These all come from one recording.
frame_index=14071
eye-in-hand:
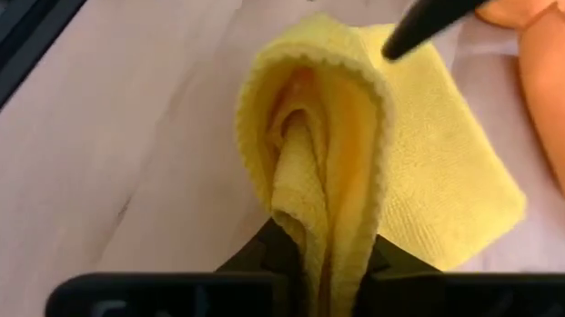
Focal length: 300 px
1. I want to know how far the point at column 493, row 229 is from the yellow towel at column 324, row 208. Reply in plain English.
They're about 10.4 cm apart.
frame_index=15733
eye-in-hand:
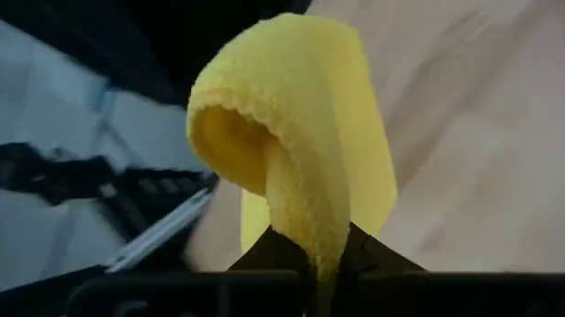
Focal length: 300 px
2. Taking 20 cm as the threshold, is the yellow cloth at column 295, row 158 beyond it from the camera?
No
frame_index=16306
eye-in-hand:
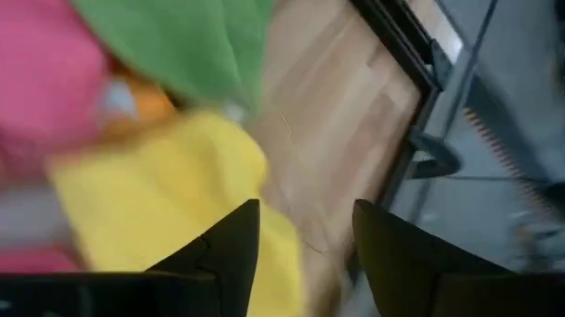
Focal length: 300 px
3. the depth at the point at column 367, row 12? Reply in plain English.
Roughly 39.3 cm from the viewpoint.
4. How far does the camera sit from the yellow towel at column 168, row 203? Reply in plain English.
18.1 cm or so.
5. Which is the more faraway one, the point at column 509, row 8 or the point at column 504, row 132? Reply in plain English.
The point at column 509, row 8 is farther.
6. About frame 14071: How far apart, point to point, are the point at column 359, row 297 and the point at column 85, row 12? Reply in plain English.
approx 15.2 cm
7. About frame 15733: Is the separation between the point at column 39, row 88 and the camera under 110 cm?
No
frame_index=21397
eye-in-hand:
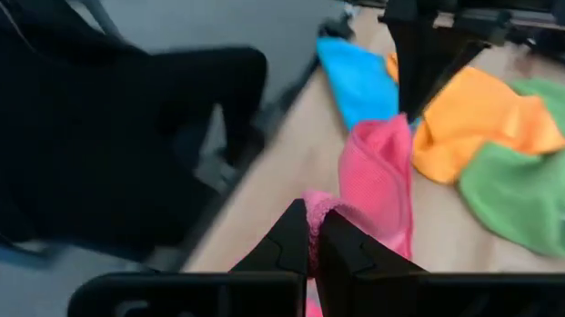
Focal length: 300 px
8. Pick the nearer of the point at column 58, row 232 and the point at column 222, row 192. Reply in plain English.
The point at column 222, row 192 is closer to the camera.
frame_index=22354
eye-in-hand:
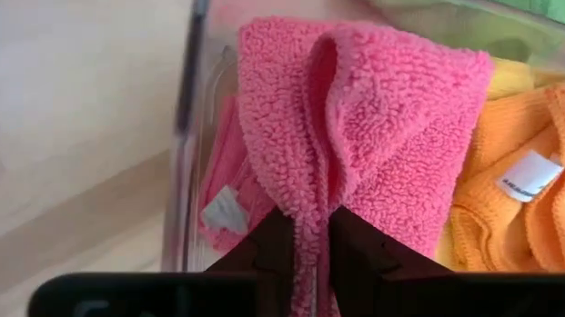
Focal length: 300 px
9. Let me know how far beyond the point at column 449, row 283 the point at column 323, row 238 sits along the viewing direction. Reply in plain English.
It's 4.2 cm deeper.
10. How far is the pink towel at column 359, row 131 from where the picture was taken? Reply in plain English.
I'd estimate 9.2 cm.
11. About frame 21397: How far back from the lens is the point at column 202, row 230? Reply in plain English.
37.7 cm or so.
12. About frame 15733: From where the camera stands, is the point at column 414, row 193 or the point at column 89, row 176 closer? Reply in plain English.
That would be the point at column 414, row 193.
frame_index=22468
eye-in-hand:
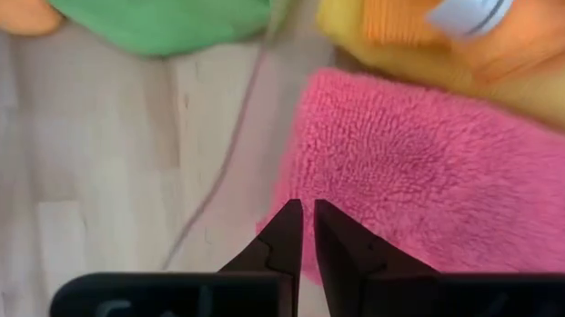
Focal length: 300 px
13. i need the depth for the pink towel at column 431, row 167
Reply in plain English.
I'd estimate 15.2 cm.
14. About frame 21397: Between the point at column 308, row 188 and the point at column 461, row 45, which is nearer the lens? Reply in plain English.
The point at column 461, row 45 is closer.
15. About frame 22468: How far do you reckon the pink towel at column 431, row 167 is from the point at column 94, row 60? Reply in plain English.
Close to 24.2 cm.
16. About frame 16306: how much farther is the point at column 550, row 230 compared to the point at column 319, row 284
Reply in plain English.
Approximately 213.5 cm.
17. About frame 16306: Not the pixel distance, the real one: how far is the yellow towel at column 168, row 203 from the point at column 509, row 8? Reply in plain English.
I get 357.3 cm.
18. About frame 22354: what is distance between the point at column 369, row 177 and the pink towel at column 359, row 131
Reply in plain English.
Just about 1.6 cm.
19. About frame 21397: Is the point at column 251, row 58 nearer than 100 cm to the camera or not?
Yes
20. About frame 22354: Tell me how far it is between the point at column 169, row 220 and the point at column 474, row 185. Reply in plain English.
Estimated: 14.6 cm.
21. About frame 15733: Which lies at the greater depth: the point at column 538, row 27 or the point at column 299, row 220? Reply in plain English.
That's the point at column 538, row 27.
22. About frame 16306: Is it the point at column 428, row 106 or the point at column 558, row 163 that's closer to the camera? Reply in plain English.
Going with the point at column 428, row 106.
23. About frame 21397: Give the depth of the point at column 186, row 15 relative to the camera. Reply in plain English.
Approximately 158.7 cm.
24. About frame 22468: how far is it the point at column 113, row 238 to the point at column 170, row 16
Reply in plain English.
I'd say 16.9 cm.
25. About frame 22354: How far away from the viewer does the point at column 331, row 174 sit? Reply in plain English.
Maybe 9.1 cm.
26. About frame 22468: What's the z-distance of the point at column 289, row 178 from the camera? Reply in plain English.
Roughly 16.2 cm from the viewpoint.
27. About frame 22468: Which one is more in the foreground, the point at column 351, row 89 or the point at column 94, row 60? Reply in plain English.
The point at column 351, row 89 is nearer.
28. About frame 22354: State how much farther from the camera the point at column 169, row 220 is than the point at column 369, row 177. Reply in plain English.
5.7 cm farther.
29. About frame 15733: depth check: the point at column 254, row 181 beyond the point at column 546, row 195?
No
